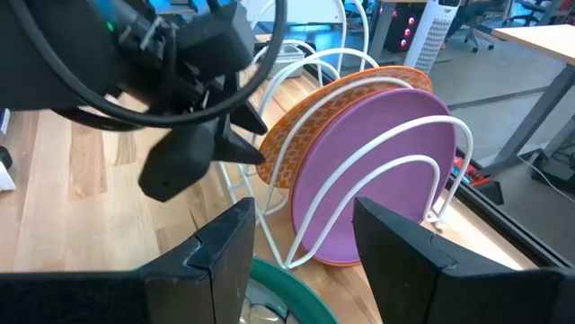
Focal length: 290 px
Prompt: What's the z-distance of the orange plate near column 337, row 107 from the camera? Answer in a sentence.
Response: It's roughly 257 mm from the lens.

Prompt: Which is nearer in depth, the spot at column 131, row 145 or the spot at column 456, row 59? Answer in a sentence.
Response: Pretty sure it's the spot at column 131, row 145.

Prompt: What is the distance between the camera and the spot at column 310, row 189? Tell me briefly.
Response: Roughly 264 mm from the viewpoint.

Prompt: Report the depth value at the spot at column 72, row 60. Tell me briefly.
Response: Depth: 136 mm.

Prompt: distance between the spot at column 468, row 123 and the orange plate near column 337, row 107? Answer in a sentence.
Response: I get 2483 mm.

Prompt: Let me know the depth of the spot at column 468, row 123. Tell me briefly.
Response: Around 2298 mm.

Prompt: Looking at this photo, what's the depth of the spot at column 173, row 37? Tell me briefly.
Response: Depth: 208 mm.

Prompt: Depth estimate for the spot at column 556, row 181, please. Tell me briefly.
Response: Roughly 1782 mm from the viewpoint.

